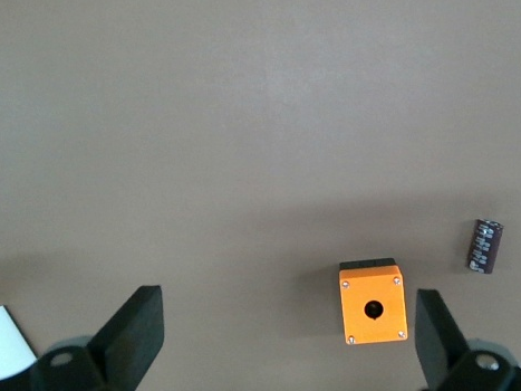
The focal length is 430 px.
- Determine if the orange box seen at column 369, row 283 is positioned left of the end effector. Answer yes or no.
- No.
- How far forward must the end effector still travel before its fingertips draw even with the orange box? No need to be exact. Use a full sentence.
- Along the gripper's pointing direction, the orange box lies ahead of the fingertips by 32 centimeters.
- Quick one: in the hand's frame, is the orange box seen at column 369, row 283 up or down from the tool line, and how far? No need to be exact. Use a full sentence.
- The up/down offset of the orange box seen at column 369, row 283 from the tool axis, in the end effector's frame, is 14 centimeters down.
